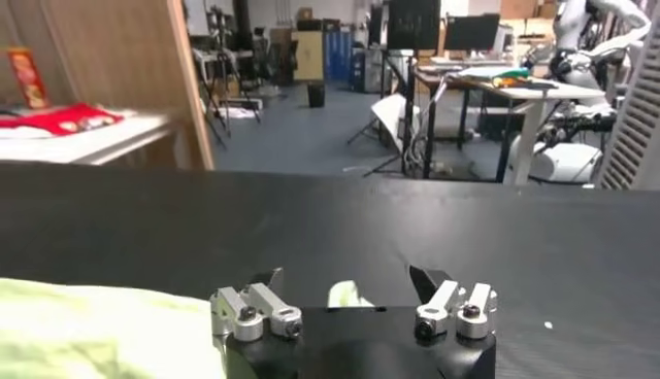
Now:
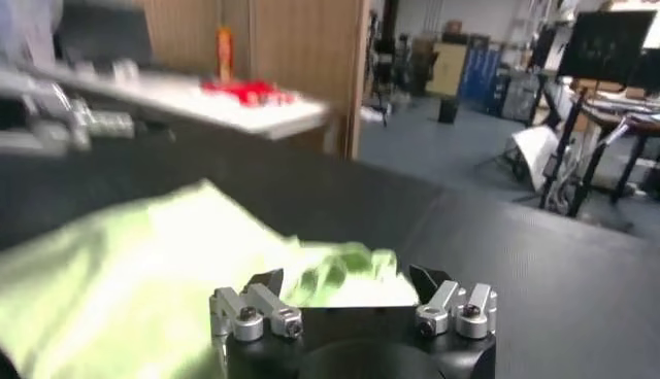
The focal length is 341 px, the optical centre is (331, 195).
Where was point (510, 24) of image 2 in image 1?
[354, 5]
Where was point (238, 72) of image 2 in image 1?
[57, 98]
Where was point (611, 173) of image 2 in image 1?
[452, 124]
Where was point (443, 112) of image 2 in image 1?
[312, 97]
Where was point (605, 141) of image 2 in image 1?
[434, 99]
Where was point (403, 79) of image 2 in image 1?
[268, 72]
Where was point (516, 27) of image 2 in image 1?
[359, 8]
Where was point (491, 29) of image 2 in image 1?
[339, 12]
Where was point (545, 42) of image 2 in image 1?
[376, 21]
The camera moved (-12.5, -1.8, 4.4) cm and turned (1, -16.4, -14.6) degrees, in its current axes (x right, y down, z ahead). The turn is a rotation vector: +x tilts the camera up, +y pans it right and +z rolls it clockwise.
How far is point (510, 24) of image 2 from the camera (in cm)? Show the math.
In image 1: (354, 5)
Lens distortion: small
With the camera's turn undone = (354, 5) rotated by (-1, 16.4, 14.6) degrees = (507, 23)
Parallax in x = 507 − 510 = -3 px, too small to triangulate
Depth by eye ≈ 648.6 cm
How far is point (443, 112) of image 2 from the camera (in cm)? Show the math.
In image 1: (312, 97)
Lens distortion: small
With the camera's turn undone = (312, 97) rotated by (-1, 16.4, 14.6) degrees = (436, 111)
Parallax in x = 436 − 443 = -7 px, too small to triangulate
Depth by eye ≈ 514.9 cm
